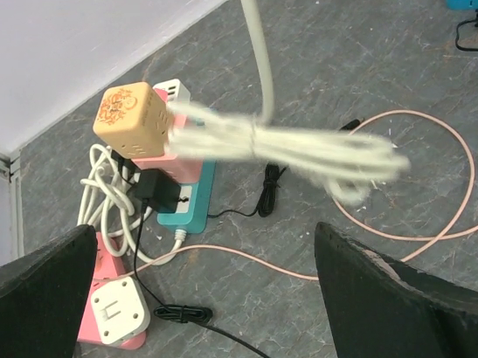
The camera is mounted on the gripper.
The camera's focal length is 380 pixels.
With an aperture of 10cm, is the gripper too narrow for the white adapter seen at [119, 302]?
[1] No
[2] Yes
1

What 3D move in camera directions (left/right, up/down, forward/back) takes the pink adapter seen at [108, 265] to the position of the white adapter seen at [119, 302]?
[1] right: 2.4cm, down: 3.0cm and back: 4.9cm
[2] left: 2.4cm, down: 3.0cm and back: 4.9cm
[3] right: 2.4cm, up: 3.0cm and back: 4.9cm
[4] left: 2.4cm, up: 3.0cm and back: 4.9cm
1

